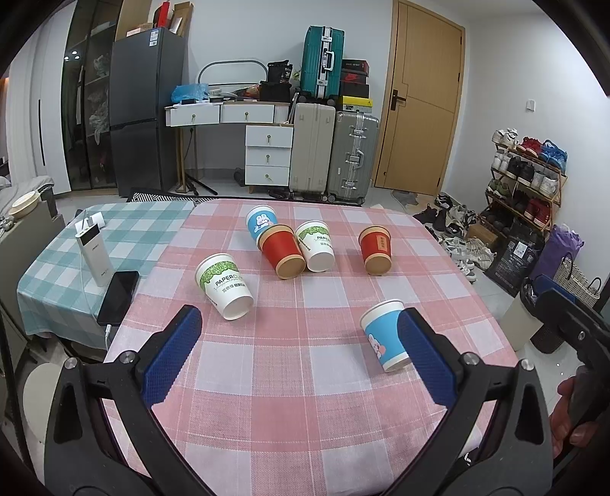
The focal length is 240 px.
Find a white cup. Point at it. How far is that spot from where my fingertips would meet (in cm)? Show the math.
Where the fingertips would meet: pixel (298, 300), depth ~ 13.1 cm
White cup: pixel (219, 277), depth ~ 32.2 cm
Forward = object depth - fingertip depth = 32.2 - 13.1 = 19.1 cm
Right of the fingertips ~ -11.5 cm
Down from the fingertips ~ 2.1 cm
Straight-line distance = sqrt(forward**2 + right**2 + down**2) = sqrt(19.1**2 + (-11.5)**2 + 2.1**2) = 22.4 cm
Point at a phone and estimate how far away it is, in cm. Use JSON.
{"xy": [119, 293], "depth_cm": 41.3}
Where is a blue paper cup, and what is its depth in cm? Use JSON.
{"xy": [378, 322], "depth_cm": 28.4}
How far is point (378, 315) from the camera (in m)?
0.289
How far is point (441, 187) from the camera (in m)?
2.495
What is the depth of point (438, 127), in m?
2.092
